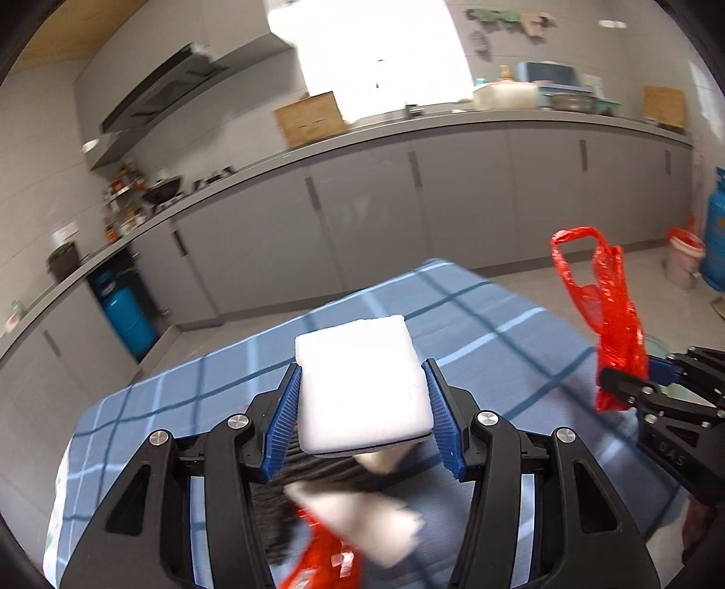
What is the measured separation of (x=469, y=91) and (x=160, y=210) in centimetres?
200.5

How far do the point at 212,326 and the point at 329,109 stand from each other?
145.1 centimetres

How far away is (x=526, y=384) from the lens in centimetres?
24.7

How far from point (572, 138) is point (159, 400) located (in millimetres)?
1612

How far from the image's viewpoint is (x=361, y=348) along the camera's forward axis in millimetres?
121

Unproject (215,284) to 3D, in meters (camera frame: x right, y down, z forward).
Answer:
(-0.796, -0.074, 1.406)

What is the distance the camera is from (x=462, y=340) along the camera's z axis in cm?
33.1

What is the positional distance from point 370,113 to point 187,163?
1.31 meters

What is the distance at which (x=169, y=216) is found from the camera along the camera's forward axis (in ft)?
3.93

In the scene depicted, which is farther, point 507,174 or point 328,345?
point 507,174

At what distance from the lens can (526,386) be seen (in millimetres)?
246

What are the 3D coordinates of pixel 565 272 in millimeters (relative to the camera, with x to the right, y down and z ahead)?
(138, -17, 150)

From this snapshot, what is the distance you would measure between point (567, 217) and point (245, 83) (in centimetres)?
196.0

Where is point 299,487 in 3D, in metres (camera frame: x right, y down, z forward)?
(-0.046, 0.148, 0.178)

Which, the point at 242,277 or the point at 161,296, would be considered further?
the point at 161,296

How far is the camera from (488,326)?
0.34m

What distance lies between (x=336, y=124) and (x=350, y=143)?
1.493 ft

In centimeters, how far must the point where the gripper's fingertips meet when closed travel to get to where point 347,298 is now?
35.3

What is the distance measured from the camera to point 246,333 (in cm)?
142.5

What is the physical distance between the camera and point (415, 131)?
0.93 m

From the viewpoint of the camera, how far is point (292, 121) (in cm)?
125.3

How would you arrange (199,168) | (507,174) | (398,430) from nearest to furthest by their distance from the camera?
(398,430), (507,174), (199,168)

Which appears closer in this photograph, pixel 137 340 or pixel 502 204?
pixel 502 204

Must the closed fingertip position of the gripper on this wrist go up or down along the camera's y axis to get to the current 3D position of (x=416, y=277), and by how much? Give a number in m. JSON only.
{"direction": "up", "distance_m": 0.070}

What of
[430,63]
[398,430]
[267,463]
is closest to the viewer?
[267,463]

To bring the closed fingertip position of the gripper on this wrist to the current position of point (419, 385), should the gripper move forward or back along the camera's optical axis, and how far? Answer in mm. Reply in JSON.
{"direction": "back", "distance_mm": 25}

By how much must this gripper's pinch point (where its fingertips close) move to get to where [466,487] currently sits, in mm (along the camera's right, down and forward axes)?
(90, 124, 53)
